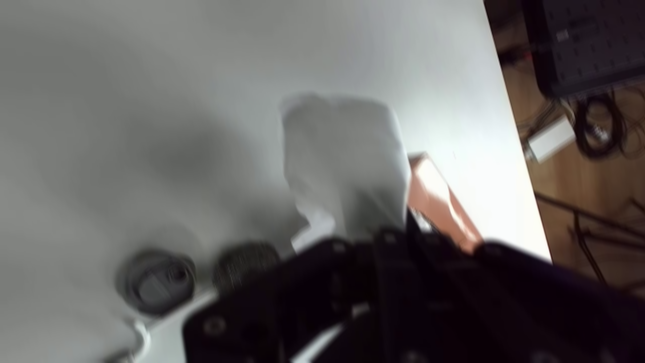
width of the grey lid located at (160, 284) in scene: 86 mm
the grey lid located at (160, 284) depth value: 484 mm
